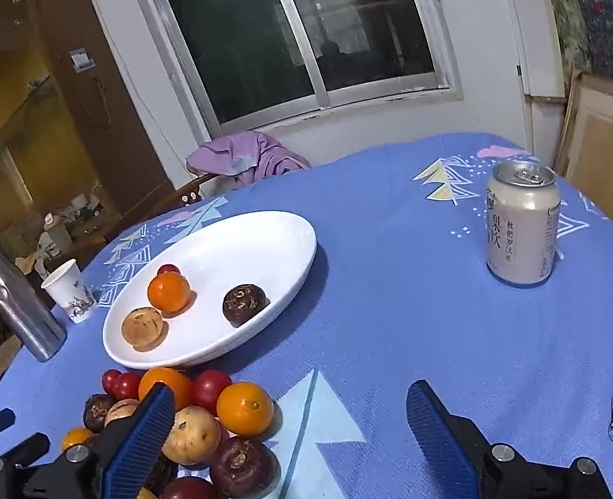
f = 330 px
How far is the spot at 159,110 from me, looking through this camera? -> Estimated at 52.8 inches.
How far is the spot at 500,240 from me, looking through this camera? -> Estimated at 9.1 inches.
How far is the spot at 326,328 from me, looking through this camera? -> Estimated at 10.6 inches.
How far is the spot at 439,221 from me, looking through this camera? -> Estimated at 13.9 inches.
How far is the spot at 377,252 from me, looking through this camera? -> Estimated at 13.3 inches.
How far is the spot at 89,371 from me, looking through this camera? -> Estimated at 12.3 inches.
